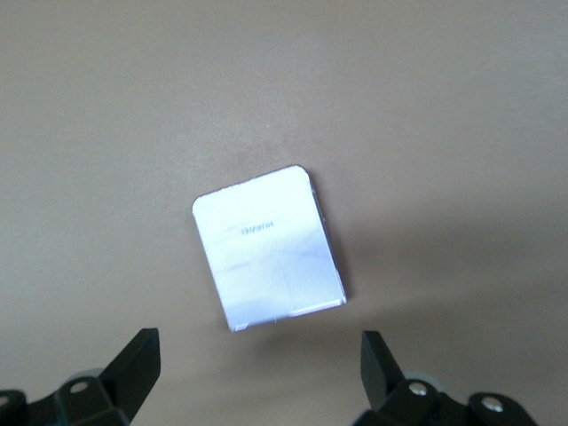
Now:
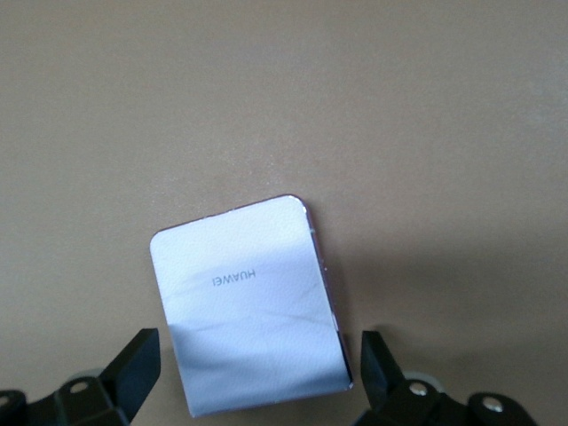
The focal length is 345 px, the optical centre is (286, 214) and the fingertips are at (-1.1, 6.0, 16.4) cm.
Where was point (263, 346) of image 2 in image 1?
[281, 276]
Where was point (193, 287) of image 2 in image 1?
[227, 237]
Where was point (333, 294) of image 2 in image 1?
[332, 243]
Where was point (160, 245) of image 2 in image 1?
[200, 207]
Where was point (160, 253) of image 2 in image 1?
[200, 213]
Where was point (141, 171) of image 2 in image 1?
[178, 152]
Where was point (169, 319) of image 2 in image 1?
[211, 262]
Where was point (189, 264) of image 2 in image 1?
[225, 220]
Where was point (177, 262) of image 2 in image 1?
[214, 219]
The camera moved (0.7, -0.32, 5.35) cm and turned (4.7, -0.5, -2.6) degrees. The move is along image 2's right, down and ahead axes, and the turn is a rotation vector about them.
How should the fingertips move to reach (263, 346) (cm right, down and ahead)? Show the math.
In image 1: (281, 276)
Lens distortion: small
Corrected for the turn = (281, 276) rotated by (-4.7, 0.5, 2.6) degrees = (280, 305)
Disparity in y = 305 − 346 = -41 px
Pixels from centre = 305 − 214 = 91 px
Depth = (focal length × move down − pixels from centre × move ahead) / disparity = (345 × (-0.32) − 91 × 5.35) / (-41) = (-110.4 − 486.85) / (-41) = -597.25 / (-41) = 14.6 cm
Right of the camera = (x − centre x) × depth / focal length = (263 − 286) × 14.6 / 345 = -1.0 cm
Down from the camera = (y − centre y) × depth / focal length = (346 − 214) × 14.6 / 345 = 5.6 cm
From the fingertips = (right, down, depth) − fingertips = (-1.0, 5.6, 14.6) − (-1.1, 6.0, 16.4) = (0.1, -0.4, -1.8) cm
Would closing now pinch that exact spot? yes
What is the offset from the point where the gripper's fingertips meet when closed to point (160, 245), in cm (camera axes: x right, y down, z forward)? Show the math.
In image 1: (200, 207)
Lens distortion: small
Corrected for the turn = (200, 207) rotated by (-4.7, 0.5, 2.6) degrees = (203, 231)
Disparity in x = 203 − 160 = 43 px
Pixels from centre = 203 − 286 = -83 px
Depth = (focal length × move right − pixels from centre × move ahead) / disparity = (345 × 0.7 − (-83) × 5.35) / 43 = (241.5 − (-444.05)) / 43 = 685.55 / 43 = 15.9 cm
Right of the camera = (x − centre x) × depth / focal length = (160 − 286) × 15.9 / 345 = -5.8 cm
Down from the camera = (y − centre y) × depth / focal length = (245 − 214) × 15.9 / 345 = 1.4 cm
From the fingertips = (right, down, depth) − fingertips = (-5.8, 1.4, 15.9) − (-1.1, 6.0, 16.4) = (-4.7, -4.6, -0.5) cm
Would closing now pinch that exact spot? no
